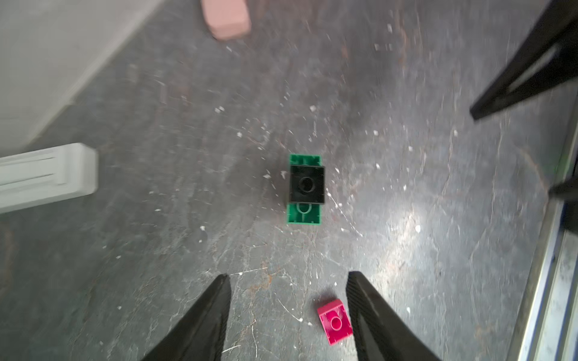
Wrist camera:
- Need to know how much deeper the spot at (129, 15) is than the spot at (384, 210). Tell me briefly.
- 2.9 inches, approximately.
- Give me the direct distance from the spot at (336, 246) to the spot at (384, 210). Tell me briefly.
- Approximately 3.4 inches.
- Based on this photo, what's the distance between the spot at (129, 15) and the spot at (150, 178)? Tell me briefly.
- Roughly 11.5 inches in a straight line.
- How far into the scene is the spot at (150, 178), counting from the camera? Tell me briefly.
- Close to 11.7 inches.
- Can you measure the spot at (245, 131) to the spot at (272, 143)? Tell me briefly.
- Looks like 1.8 inches.
